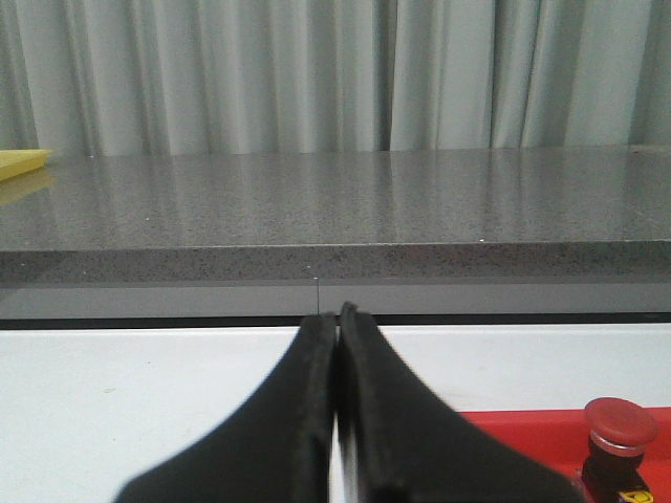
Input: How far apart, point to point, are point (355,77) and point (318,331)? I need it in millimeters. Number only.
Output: 991
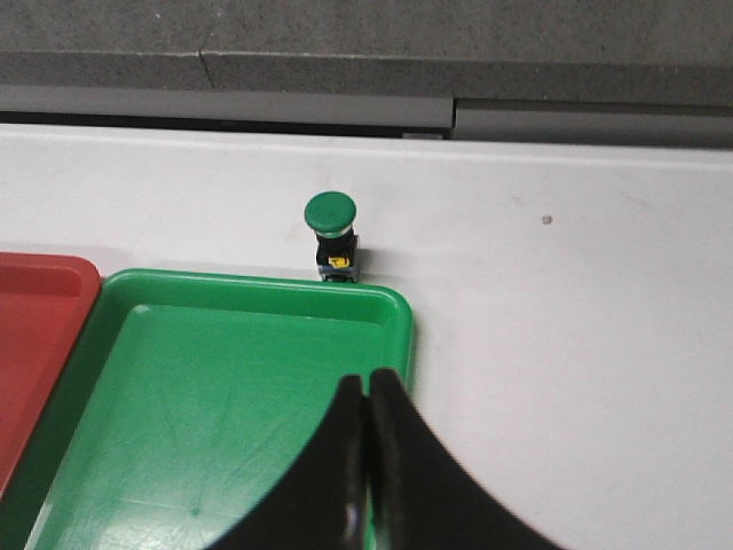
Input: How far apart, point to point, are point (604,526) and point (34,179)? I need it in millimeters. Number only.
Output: 574
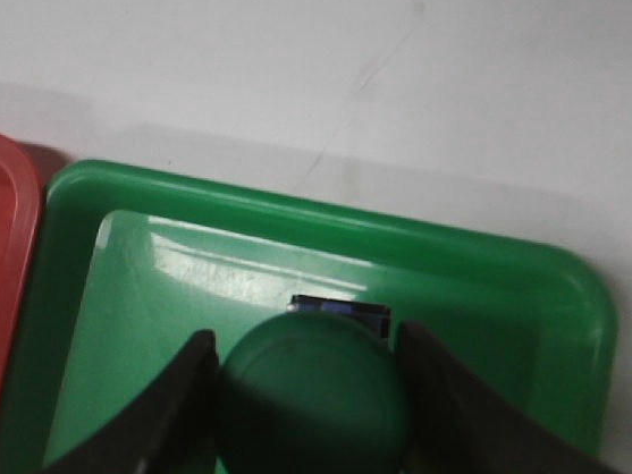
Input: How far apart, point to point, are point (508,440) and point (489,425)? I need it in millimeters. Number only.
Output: 4
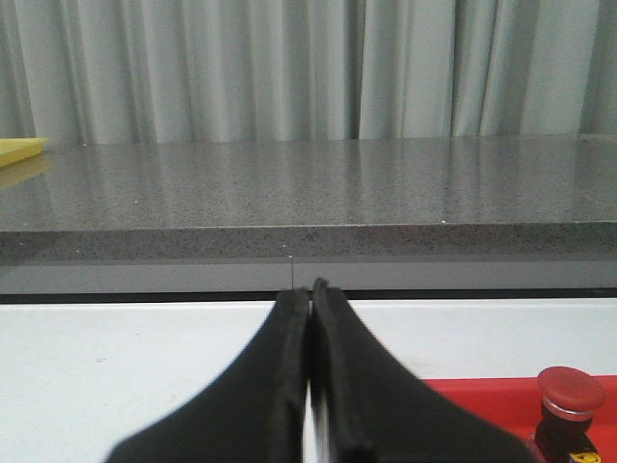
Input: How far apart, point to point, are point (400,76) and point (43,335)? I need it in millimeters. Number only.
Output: 842
